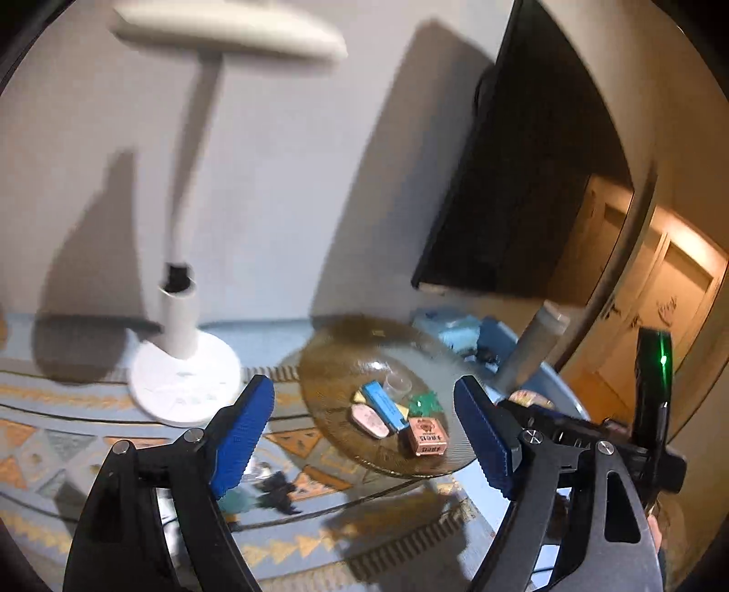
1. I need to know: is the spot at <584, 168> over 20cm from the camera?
Yes
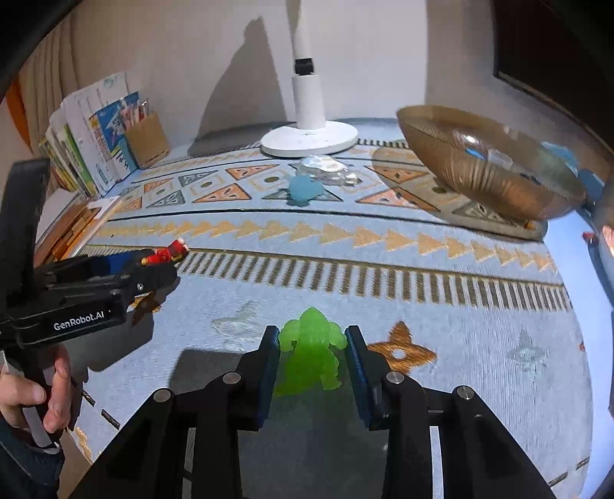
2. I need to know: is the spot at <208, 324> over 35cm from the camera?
No
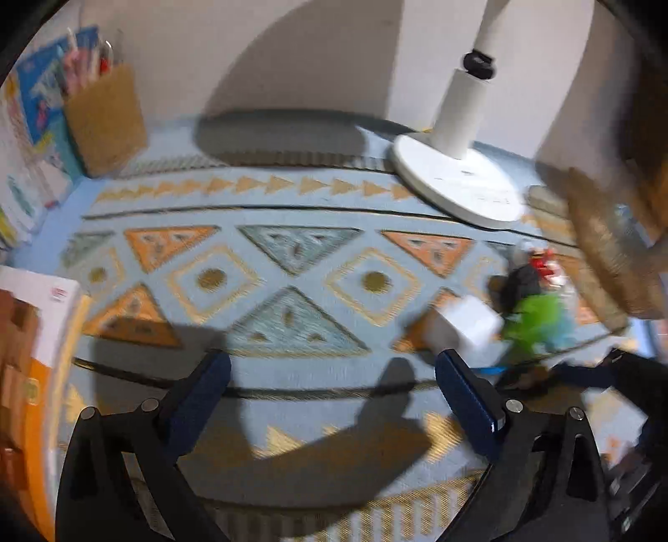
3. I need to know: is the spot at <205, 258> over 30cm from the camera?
No
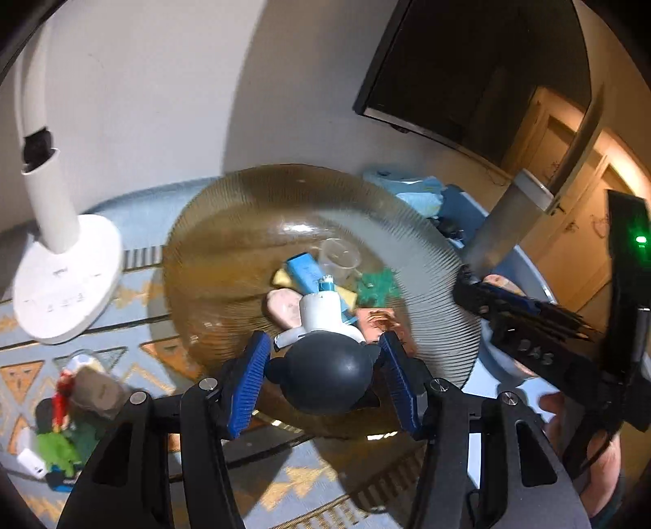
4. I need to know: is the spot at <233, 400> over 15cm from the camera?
No
